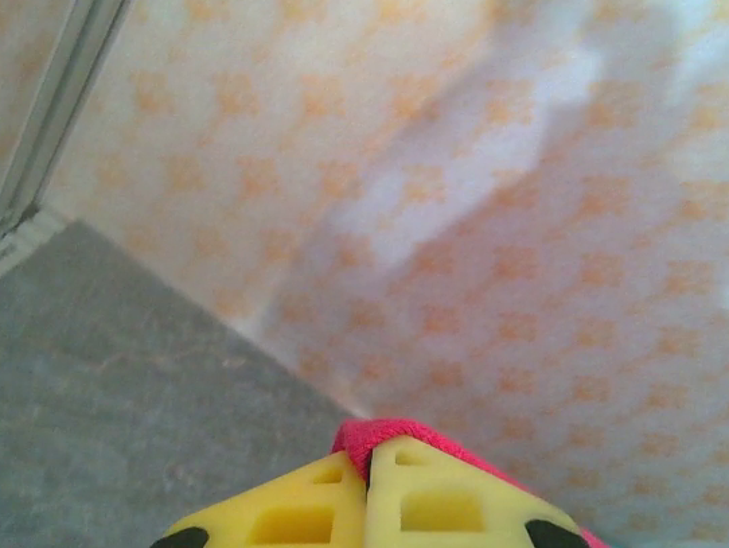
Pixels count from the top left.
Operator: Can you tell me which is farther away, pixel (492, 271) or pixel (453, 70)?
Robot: Pixel (492, 271).
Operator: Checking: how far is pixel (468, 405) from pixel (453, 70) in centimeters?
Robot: Approx. 46.0 cm.
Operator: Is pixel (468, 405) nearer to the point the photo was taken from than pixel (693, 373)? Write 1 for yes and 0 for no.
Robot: 0
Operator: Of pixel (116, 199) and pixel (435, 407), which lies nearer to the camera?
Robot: Pixel (116, 199).
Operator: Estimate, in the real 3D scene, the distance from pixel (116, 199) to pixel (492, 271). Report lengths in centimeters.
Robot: Approx. 46.9 cm.
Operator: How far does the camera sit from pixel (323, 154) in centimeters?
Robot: Approx. 57.2 cm.
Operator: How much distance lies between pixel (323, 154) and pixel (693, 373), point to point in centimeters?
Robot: Approx. 52.3 cm.
